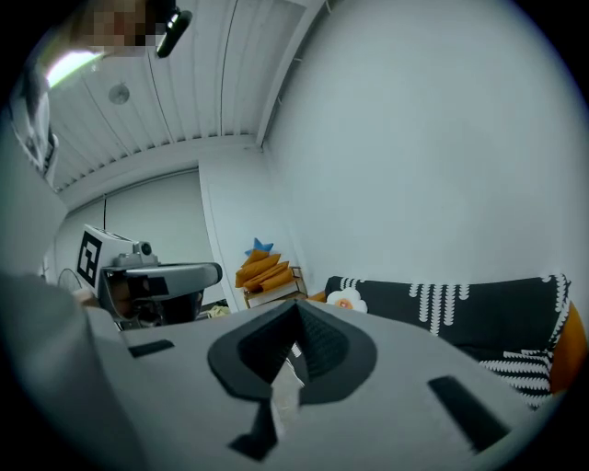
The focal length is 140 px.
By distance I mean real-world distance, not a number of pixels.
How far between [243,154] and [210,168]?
55.3cm

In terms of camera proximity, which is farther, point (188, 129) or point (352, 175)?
point (188, 129)

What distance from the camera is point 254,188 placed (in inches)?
73.34

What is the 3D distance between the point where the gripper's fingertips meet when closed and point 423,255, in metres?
0.821

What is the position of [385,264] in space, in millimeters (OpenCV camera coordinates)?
(571, 208, 802)

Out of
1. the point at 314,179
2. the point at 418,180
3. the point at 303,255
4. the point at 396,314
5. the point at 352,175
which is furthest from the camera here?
the point at 303,255

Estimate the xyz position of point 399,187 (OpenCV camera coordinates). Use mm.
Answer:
(552, -243, 627)

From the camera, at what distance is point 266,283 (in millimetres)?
1389

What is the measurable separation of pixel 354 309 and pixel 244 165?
2.193 meters

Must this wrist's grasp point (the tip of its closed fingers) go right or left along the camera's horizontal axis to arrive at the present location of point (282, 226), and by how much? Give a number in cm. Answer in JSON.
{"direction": "left", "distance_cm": 19.9}

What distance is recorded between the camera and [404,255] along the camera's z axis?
2.217 ft

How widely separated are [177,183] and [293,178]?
1.750 meters

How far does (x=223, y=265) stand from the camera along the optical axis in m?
1.548

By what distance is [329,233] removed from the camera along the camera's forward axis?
4.108ft

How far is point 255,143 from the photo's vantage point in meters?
1.926

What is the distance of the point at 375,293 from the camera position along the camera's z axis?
0.820 meters

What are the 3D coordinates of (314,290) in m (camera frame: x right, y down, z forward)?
(0.225, 0.757, 1.729)

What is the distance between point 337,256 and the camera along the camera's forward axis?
121.0 centimetres

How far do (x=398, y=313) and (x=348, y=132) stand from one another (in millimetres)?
1194

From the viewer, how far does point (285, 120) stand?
1.398 m

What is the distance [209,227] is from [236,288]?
82.5 centimetres

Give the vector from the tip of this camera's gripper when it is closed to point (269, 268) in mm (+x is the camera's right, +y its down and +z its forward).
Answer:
(-300, 340, 1375)

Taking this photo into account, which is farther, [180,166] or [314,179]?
[180,166]

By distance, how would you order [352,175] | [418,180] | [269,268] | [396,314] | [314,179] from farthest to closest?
[269,268], [314,179], [352,175], [396,314], [418,180]

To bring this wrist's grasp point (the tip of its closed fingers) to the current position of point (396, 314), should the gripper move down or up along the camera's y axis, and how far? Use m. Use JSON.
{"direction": "down", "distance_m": 0.433}

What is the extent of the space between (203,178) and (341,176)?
1777 mm

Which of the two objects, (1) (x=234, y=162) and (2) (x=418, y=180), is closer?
(2) (x=418, y=180)
